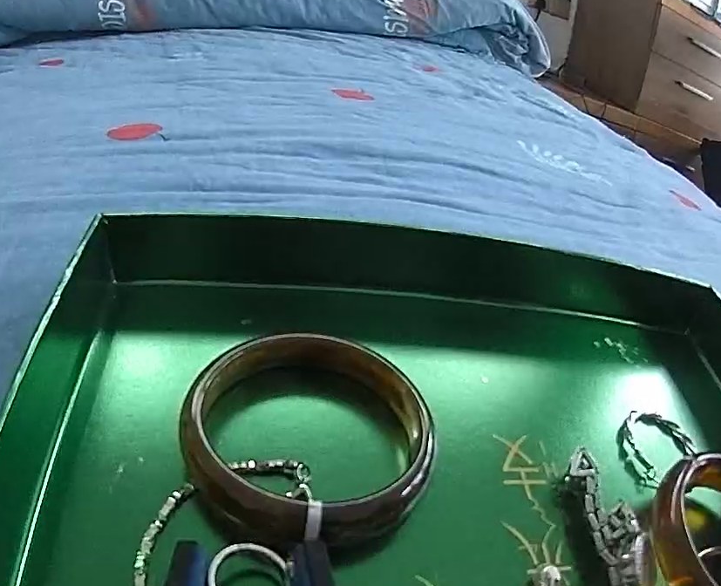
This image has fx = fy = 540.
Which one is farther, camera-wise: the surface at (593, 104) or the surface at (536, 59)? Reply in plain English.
The surface at (593, 104) is further away.
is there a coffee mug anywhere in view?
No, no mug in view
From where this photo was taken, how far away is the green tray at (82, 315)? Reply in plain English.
I'd say 0.161 m.
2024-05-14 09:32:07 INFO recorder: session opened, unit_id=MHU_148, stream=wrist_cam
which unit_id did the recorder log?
MHU_148
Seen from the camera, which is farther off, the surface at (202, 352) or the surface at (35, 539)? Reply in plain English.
The surface at (202, 352), it's more distant.
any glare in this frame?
Yes, there are bright reflections on the shiny surface, mainly at the left and right.
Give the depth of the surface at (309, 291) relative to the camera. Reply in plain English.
Roughly 0.215 m.
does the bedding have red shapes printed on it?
Yes, there are several red shapes scattered on it.
